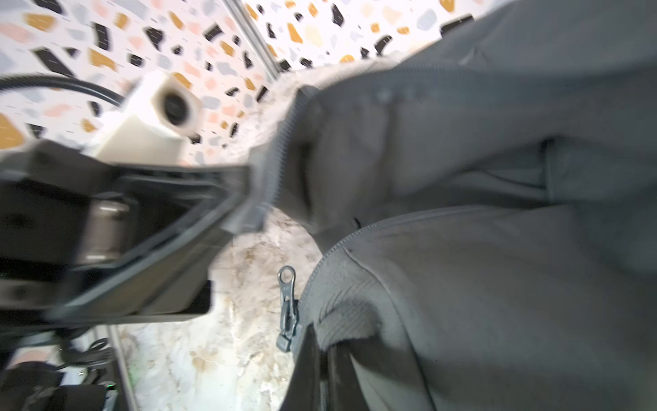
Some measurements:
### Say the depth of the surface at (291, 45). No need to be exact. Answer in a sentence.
It's about 0.64 metres away.

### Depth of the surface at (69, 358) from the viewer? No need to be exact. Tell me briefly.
0.13 metres.

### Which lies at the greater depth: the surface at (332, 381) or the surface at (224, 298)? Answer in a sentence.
The surface at (224, 298) is further.

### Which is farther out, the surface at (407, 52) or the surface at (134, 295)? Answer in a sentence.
The surface at (407, 52) is deeper.

